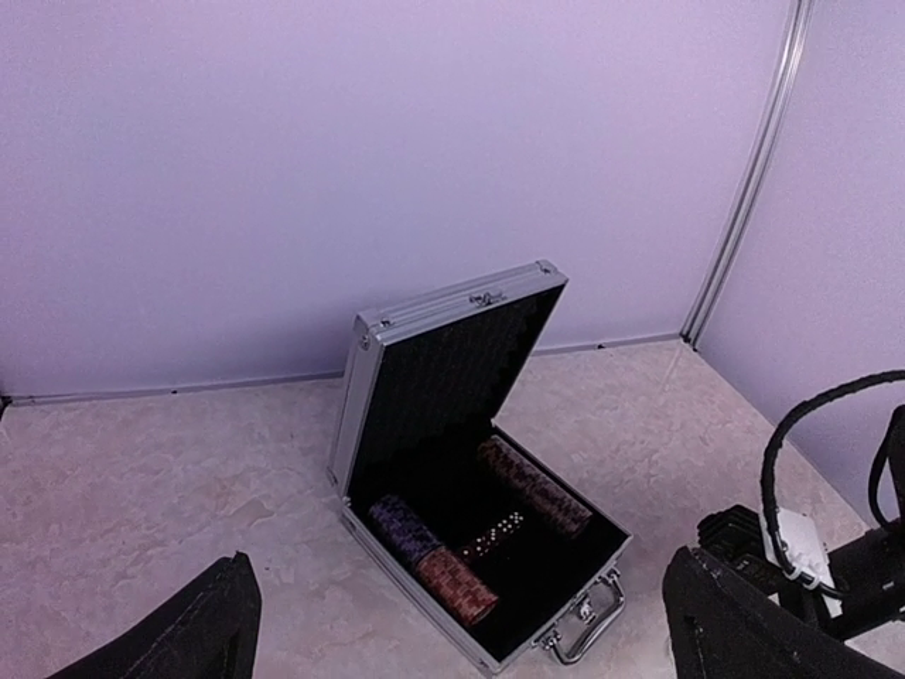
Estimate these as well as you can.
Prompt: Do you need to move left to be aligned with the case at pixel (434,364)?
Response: yes

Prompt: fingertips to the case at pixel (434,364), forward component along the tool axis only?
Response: That'd be 288 millimeters.

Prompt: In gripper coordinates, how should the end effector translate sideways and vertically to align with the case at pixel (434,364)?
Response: Go 15 millimeters to the left and 105 millimeters down.

